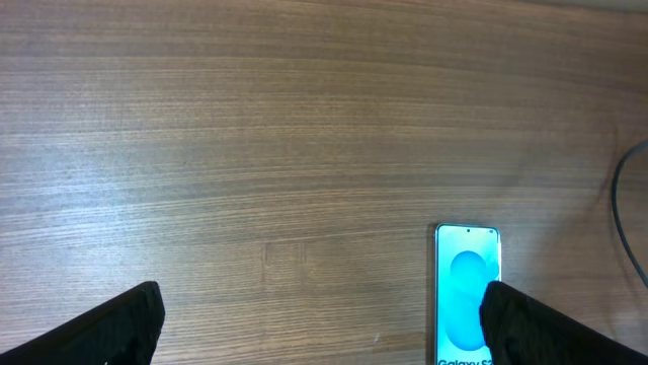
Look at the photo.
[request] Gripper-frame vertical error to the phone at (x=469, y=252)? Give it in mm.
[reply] down by 137
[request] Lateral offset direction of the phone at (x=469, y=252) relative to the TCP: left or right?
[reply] right
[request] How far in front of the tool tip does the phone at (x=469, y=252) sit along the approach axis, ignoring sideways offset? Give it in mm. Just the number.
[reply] 197
